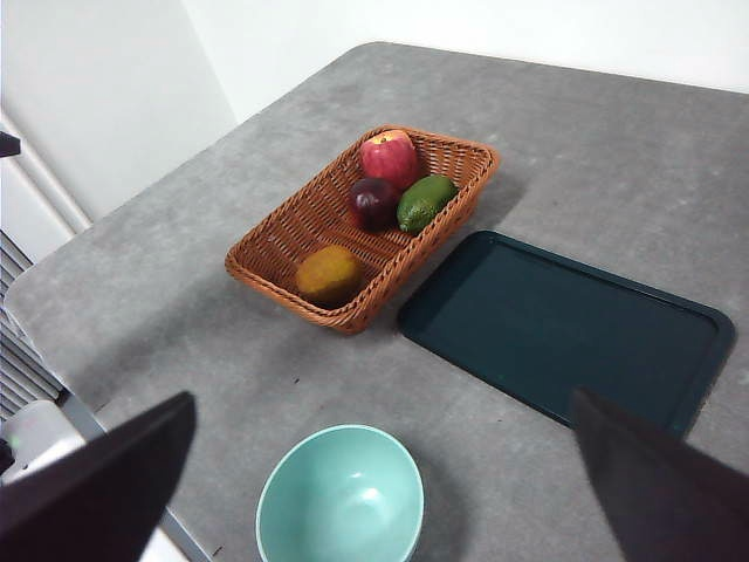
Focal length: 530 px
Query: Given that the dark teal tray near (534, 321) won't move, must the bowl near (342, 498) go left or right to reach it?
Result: Right
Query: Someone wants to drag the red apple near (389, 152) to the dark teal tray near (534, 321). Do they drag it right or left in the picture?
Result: Right
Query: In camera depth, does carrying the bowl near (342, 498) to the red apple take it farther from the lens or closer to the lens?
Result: Farther
